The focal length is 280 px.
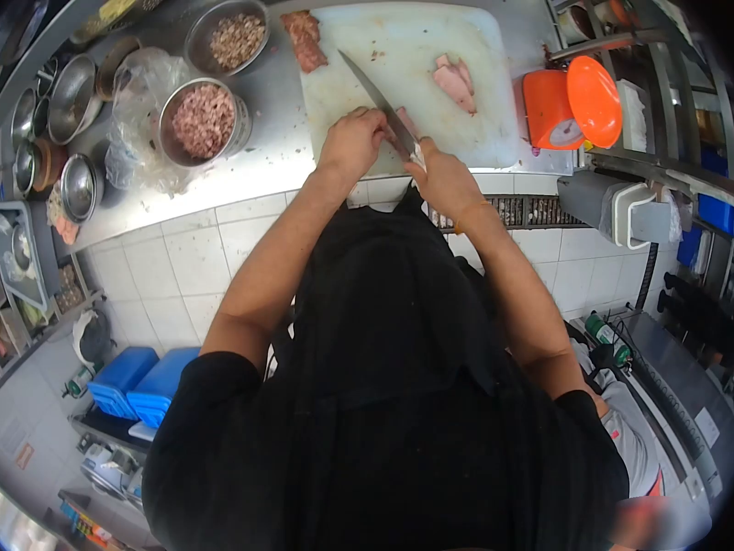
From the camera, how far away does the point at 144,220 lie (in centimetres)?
49.6

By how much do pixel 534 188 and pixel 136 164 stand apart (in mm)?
1740

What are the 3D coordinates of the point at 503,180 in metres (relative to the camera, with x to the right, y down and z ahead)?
(0.748, -0.514, 1.348)

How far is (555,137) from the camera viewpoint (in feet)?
1.406

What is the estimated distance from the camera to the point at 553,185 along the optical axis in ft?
4.350

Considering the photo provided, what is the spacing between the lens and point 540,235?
149.0 centimetres

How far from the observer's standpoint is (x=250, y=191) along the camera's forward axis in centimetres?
49.8

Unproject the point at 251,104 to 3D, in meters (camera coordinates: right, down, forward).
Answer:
(-0.207, -0.322, 0.424)

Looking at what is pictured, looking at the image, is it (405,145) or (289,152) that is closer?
(405,145)

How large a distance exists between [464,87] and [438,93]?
4.9 centimetres

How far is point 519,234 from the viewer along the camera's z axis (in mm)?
1469

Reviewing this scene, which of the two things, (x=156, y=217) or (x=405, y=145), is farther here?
(x=156, y=217)

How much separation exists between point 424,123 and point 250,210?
1.132 metres

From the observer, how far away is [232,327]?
0.325m

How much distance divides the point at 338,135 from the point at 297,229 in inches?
5.71

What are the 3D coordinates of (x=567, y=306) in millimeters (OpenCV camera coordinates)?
(1451, 214, 1650)

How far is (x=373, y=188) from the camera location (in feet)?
4.374

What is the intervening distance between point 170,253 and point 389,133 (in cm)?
152.5

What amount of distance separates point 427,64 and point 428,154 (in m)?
0.202

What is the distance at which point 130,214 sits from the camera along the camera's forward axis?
486 millimetres
